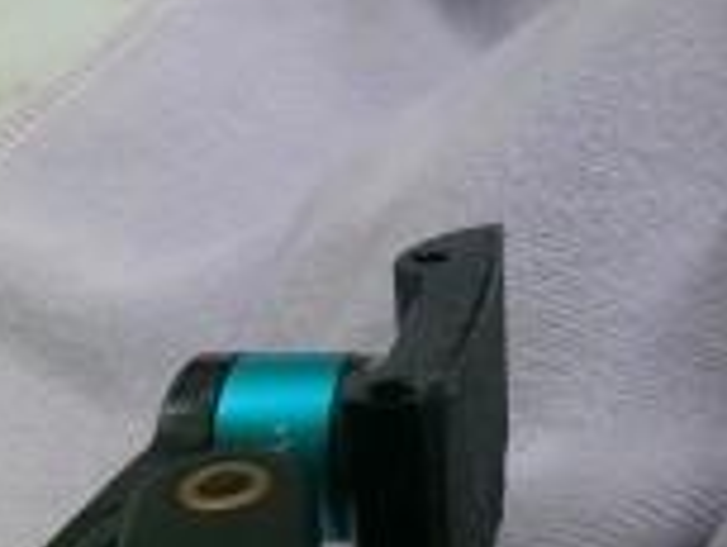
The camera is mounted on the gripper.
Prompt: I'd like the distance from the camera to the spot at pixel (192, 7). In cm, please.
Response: about 23.9cm

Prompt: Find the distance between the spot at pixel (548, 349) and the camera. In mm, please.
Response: about 141mm

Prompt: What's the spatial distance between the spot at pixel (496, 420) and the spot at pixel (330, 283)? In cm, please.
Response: about 8.1cm

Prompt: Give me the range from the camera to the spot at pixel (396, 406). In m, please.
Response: about 0.076m

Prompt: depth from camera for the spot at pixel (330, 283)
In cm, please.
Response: about 17.4cm

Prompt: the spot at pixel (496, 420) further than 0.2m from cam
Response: no

